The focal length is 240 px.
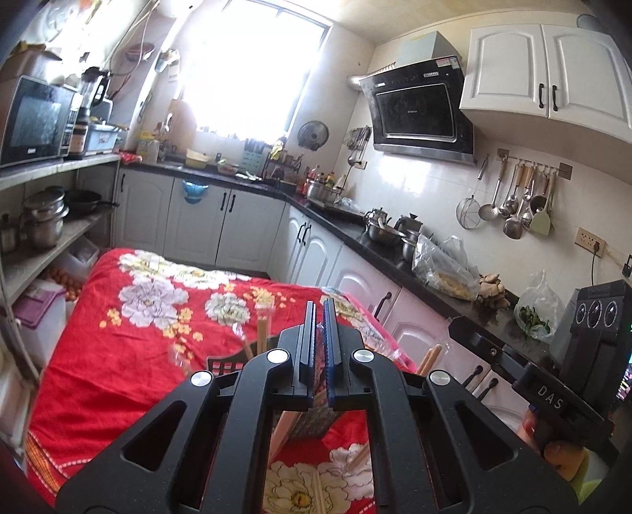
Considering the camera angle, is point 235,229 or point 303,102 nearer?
point 235,229

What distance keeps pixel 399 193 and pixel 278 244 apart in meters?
0.942

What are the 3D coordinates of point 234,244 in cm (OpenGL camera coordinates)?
(-59.2, 5.8, -172.3)

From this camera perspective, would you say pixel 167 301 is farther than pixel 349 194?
No

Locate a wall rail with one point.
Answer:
[535,163]

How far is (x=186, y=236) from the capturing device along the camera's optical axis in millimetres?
1541

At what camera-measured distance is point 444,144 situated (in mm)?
1125

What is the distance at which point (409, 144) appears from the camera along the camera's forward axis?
1.390 m

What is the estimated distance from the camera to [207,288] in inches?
21.87

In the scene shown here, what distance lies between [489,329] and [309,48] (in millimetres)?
2728

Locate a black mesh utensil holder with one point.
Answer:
(310, 421)

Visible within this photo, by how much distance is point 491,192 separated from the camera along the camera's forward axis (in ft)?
3.117

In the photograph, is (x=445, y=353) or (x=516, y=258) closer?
(x=445, y=353)

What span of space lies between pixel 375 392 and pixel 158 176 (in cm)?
171.7

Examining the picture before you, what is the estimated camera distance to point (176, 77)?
1.433 m

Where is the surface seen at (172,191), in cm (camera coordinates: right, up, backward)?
(-94.9, 40.6, -138.6)

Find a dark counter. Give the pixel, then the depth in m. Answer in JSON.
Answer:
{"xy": [379, 253], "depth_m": 0.854}

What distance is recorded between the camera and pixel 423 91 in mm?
1062

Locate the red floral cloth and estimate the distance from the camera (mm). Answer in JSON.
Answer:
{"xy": [138, 356], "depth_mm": 302}

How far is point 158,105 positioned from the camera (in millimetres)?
1476

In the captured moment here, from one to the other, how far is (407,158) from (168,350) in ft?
5.518
